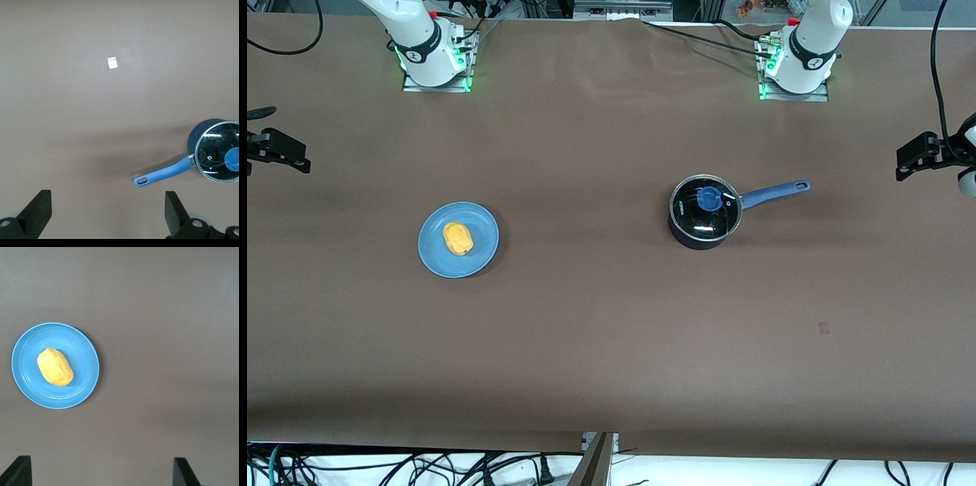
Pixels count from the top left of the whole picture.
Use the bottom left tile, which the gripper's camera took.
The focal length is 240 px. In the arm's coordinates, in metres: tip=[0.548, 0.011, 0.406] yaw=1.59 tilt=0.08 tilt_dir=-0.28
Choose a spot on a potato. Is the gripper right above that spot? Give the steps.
Potato: at (55, 367)
Spot straight below the gripper: (118, 365)
Gap right in the picture ≈ -0.134 m
Gap up in the picture ≈ 0.008 m
Picture right, in the arm's axes = (cos(yaw), sin(yaw)) = (cos(1.59), sin(1.59)) = (-0.019, 1.000)
Picture up, in the arm's axes = (-sin(yaw), cos(yaw)) = (-1.000, -0.019)
Move = gap right * picture right + gap up * picture up = -0.134 * (-0.019, 1.000) + 0.008 * (-1.000, -0.019) = (-0.005, -0.134) m
Goal = tip + move = (0.548, 0.011) + (-0.005, -0.134) = (0.543, -0.123) m
Distance to move = sqrt((-0.005)^2 + (-0.134)^2) = 0.134 m
Lined up (within 0.02 m)? 0.134 >= 0.02, so no
